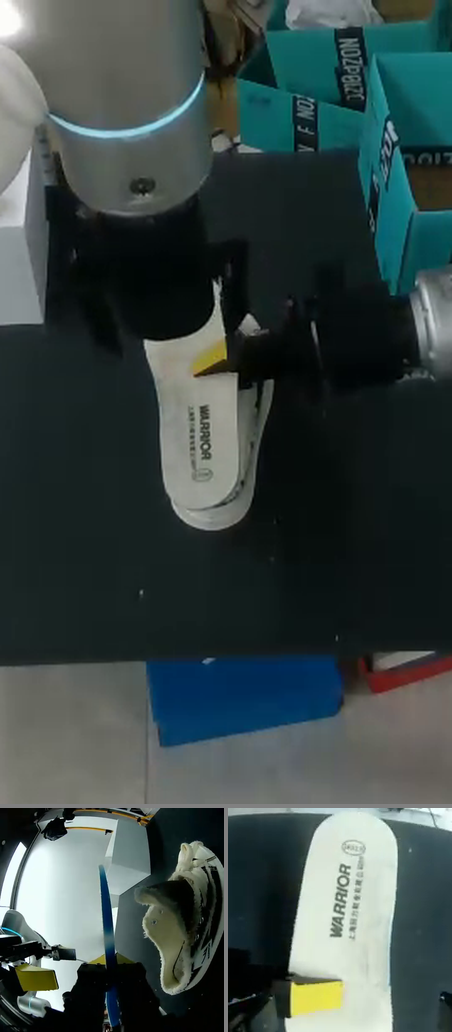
<question>I need to know which is nearer the camera, point <265, 823> or the insole at pixel <344, 903>.</question>
<answer>The insole at pixel <344, 903></answer>
<question>What depth would a depth sensor at the camera report for point <301, 903>?</question>
<answer>About 6.2 inches</answer>
<question>Depth to point <438, 837>, please.</question>
<answer>About 10.7 inches</answer>
<question>As seen in the photo, which lies farther from the camera: point <404, 885> or point <393, 881>?</question>
<answer>Point <404, 885></answer>
